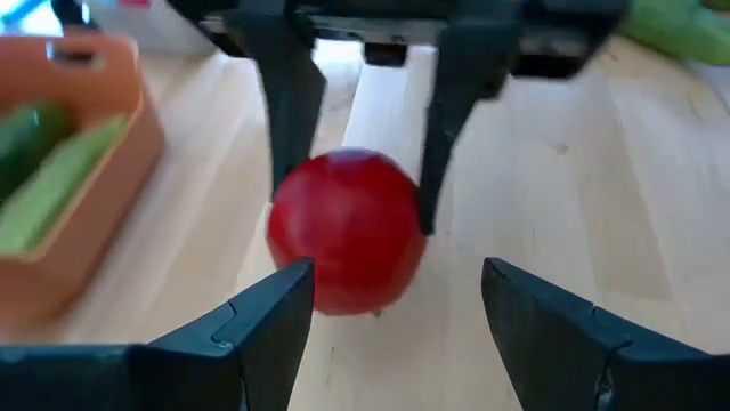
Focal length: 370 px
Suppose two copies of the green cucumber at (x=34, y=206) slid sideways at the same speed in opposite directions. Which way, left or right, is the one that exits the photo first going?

Left.

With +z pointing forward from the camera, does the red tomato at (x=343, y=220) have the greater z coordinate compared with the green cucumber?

No.

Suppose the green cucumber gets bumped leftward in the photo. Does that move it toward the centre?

No.

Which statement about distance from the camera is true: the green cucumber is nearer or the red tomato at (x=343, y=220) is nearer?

The red tomato is nearer.

